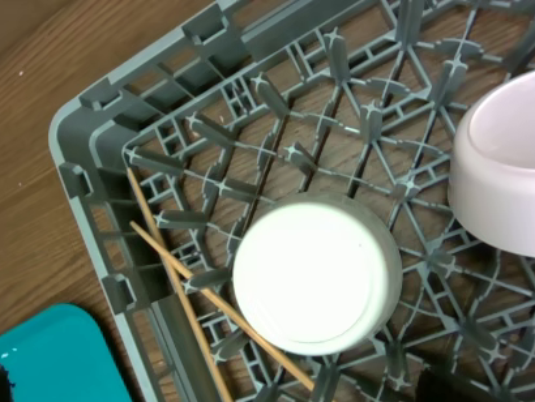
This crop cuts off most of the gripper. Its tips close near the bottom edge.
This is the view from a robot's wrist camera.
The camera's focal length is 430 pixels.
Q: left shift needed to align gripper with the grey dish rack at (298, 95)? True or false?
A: false
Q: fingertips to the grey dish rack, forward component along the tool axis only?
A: 30.3 cm
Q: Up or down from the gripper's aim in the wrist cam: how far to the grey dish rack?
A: 2.8 cm up
